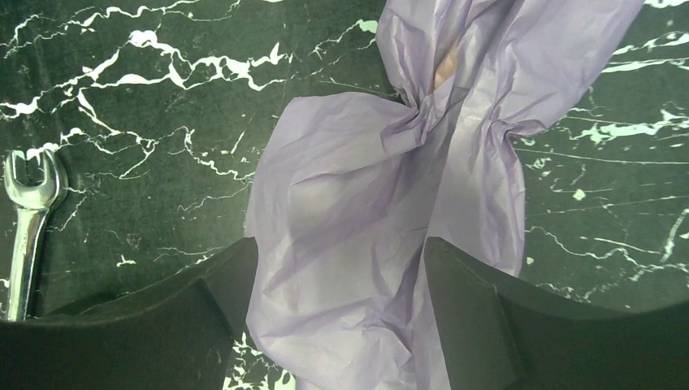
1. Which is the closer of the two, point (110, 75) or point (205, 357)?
Measured from the camera, the closer of point (110, 75) and point (205, 357) is point (205, 357).
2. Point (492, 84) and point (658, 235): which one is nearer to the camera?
Out of point (492, 84) and point (658, 235), closest to the camera is point (492, 84).
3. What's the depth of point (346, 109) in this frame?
In this image, the depth of point (346, 109) is roughly 18.2cm.
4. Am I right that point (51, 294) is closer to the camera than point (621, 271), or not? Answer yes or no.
no
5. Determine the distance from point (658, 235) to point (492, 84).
In the real scene, point (658, 235) and point (492, 84) are separated by 14.7cm, point to point.
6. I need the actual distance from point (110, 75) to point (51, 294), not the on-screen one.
The real-world distance between point (110, 75) and point (51, 294) is approximately 17.8cm.
